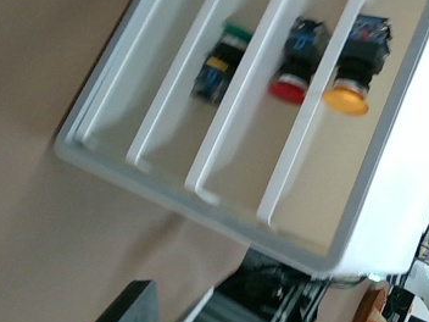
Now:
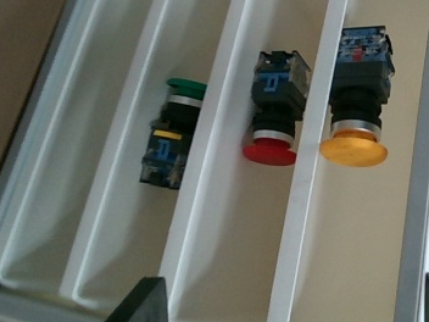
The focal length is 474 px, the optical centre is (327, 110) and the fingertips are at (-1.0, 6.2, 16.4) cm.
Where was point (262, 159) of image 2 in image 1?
[282, 95]
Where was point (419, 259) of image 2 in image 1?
[368, 180]
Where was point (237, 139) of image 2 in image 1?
[266, 78]
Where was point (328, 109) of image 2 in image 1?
[334, 69]
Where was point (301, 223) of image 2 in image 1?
[297, 143]
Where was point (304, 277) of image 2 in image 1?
[292, 181]
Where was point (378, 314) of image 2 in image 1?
[334, 216]
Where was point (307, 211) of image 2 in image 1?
[303, 137]
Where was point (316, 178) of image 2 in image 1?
[314, 116]
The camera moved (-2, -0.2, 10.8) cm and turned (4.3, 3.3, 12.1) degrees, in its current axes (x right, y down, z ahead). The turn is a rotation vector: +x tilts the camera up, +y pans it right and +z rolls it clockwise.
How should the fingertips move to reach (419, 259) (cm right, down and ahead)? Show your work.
In image 1: (368, 180)
Lens distortion: small
With the camera's turn undone = (368, 180) rotated by (-4.3, -3.3, -12.1) degrees = (359, 209)
Parallax in x = 359 - 419 = -60 px
Pixels from centre = 359 - 327 = 32 px
Depth = (focal length * move right - pixels from centre * move ahead) / parallax = (474 * (-2) - 32 * 10.8) / (-60) = (-948 - 345.6) / (-60) = -1293.6 / (-60) = 21.6 cm
Right of the camera = (x - centre x) * depth / focal length = (419 - 327) * 21.6 / 474 = 4.2 cm
Down from the camera = (y - centre y) * depth / focal length = (259 - 110) * 21.6 / 474 = 6.8 cm
Offset = (right, down, depth) - fingertips = (4.2, 6.8, 21.6) - (-1.0, 6.2, 16.4) = (5.2, 0.6, 5.2) cm
Would the fingertips close on that exact spot? no
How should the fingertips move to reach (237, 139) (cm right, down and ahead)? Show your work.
In image 1: (266, 78)
Lens distortion: small
With the camera's turn undone = (266, 78) rotated by (-4.3, -3.3, -12.1) degrees = (237, 130)
Parallax in y = 130 - 139 = -9 px, too small to triangulate
Estimated depth ~ 30.7 cm
Right of the camera = (x - centre x) * depth / focal length = (237 - 327) * 30.7 / 474 = -5.8 cm
Down from the camera = (y - centre y) * depth / focal length = (139 - 110) * 30.7 / 474 = 1.9 cm
Offset = (right, down, depth) - fingertips = (-5.8, 1.9, 30.7) - (-1.0, 6.2, 16.4) = (-4.8, -4.3, 14.3) cm
Would the fingertips close on that exact spot? no
